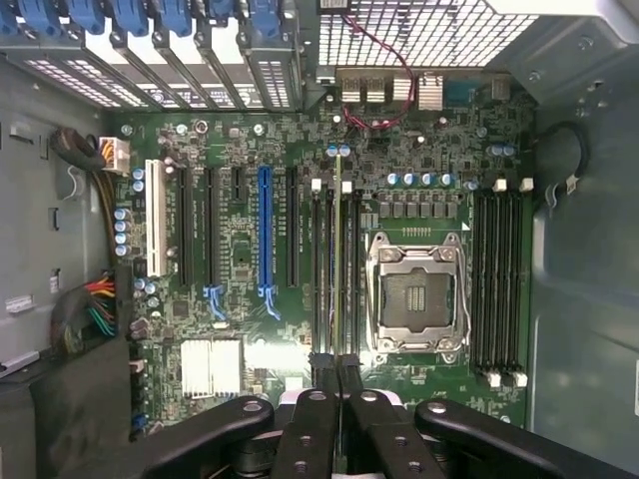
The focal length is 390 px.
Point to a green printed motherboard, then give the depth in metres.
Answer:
[419,140], 0.291 metres

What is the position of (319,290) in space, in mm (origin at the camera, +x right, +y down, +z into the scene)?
(0, 36, 305)

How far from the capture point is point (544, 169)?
11.48 inches

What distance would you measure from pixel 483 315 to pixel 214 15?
0.897 feet

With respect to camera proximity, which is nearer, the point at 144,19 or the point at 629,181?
the point at 144,19

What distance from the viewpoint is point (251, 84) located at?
0.241 m

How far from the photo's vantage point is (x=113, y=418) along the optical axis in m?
0.260

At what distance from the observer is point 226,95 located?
0.262 metres

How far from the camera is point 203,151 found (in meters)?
0.300

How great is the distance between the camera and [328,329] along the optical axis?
0.306 m

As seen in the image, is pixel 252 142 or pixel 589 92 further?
pixel 252 142

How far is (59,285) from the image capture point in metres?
0.246

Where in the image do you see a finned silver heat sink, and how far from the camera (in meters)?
[212,364], 0.300 meters

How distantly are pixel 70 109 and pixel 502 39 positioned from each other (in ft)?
0.890

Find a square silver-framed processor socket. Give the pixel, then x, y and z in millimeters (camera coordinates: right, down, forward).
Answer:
[414, 297], at (75, 42, 305)

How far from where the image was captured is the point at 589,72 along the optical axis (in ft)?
0.670

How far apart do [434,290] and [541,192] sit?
0.110m

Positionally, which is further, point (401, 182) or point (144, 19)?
point (401, 182)

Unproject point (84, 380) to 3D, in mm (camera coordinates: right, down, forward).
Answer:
(-138, 81, 230)

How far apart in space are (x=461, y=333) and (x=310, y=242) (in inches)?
5.46
